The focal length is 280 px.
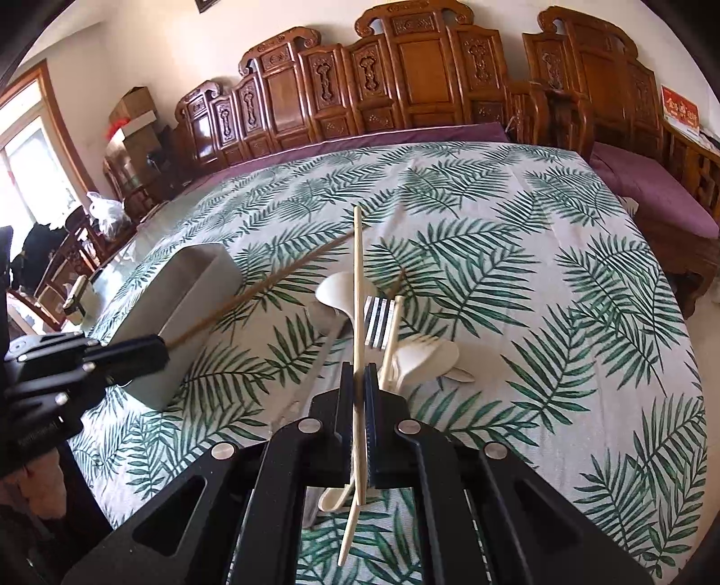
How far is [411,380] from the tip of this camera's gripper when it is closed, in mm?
59

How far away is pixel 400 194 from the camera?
371 mm

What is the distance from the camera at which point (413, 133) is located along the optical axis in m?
0.917

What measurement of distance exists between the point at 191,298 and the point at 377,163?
411mm

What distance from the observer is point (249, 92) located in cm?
111.8

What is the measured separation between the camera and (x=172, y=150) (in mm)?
1483

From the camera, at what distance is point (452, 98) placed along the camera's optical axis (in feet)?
2.825

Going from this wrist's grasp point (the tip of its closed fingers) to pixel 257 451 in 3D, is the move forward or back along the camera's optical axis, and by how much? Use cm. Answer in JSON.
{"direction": "back", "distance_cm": 5.7}

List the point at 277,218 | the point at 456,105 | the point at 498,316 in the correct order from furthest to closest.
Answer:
the point at 456,105
the point at 277,218
the point at 498,316

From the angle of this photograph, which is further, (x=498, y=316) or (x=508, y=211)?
(x=508, y=211)

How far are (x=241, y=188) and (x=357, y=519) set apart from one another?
715mm

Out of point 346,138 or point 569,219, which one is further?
point 346,138

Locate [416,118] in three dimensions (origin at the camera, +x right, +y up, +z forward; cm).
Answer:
(24.6, 79.2, 97.3)

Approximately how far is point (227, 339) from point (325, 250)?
0.493ft

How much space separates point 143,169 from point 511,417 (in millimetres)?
2243

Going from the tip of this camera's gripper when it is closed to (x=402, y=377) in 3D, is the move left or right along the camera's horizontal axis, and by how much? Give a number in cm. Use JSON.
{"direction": "right", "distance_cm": 2.7}

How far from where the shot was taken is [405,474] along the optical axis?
0.065m

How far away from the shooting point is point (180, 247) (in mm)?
489

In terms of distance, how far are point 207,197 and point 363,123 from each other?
2.596ft

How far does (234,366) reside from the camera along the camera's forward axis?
0.242 metres

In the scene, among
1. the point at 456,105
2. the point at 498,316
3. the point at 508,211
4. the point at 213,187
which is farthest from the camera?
the point at 456,105

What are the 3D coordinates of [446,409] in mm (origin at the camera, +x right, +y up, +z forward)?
(59, -71, 171)

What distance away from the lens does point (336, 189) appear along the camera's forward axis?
0.435 meters

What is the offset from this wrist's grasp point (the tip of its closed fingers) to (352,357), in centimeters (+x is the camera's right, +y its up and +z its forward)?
(-0.6, -0.6, 8.9)

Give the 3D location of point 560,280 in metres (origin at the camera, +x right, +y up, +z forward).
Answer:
(0.190, 0.022, 0.210)

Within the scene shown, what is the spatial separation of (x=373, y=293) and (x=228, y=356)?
155 millimetres

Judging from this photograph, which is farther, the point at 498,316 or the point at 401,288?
the point at 401,288
